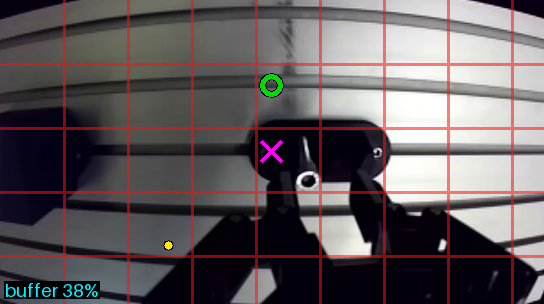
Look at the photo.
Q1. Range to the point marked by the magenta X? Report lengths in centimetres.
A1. ~24.2 cm.

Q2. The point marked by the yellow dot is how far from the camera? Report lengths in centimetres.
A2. ~27.3 cm.

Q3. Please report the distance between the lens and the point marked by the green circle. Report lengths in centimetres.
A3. ~24.4 cm.

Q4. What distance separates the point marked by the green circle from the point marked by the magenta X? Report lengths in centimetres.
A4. ~4.7 cm.

